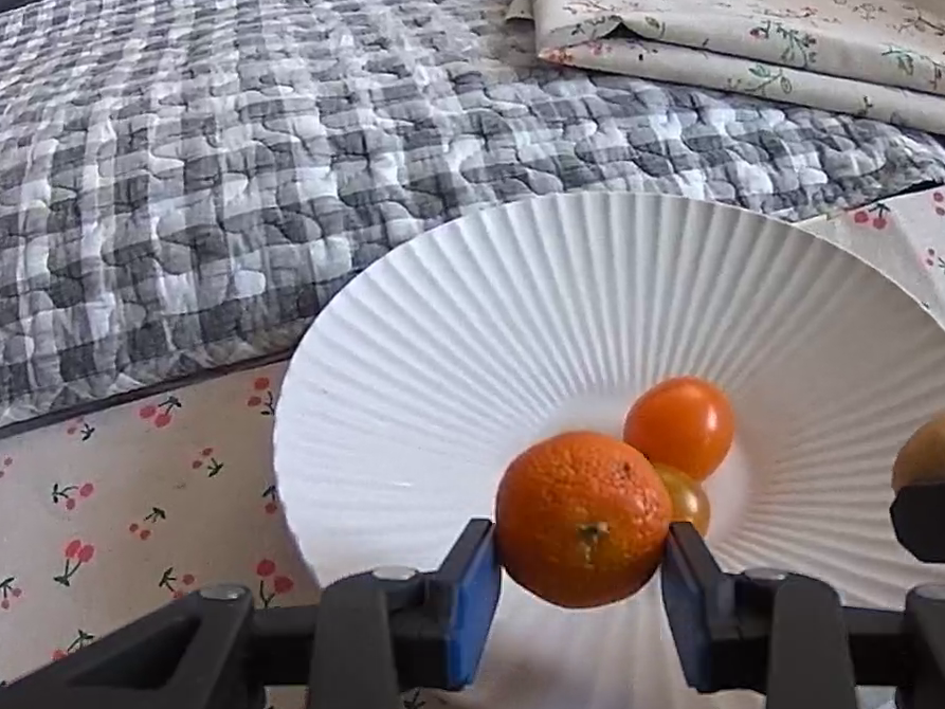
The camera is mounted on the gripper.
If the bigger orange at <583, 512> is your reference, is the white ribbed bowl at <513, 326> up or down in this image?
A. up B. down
A
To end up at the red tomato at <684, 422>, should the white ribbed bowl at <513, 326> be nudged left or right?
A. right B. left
A
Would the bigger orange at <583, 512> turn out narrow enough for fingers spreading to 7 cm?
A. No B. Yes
B
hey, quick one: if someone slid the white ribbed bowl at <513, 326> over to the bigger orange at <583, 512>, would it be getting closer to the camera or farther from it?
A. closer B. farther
A
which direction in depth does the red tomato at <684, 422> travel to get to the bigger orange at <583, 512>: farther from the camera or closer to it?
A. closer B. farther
A
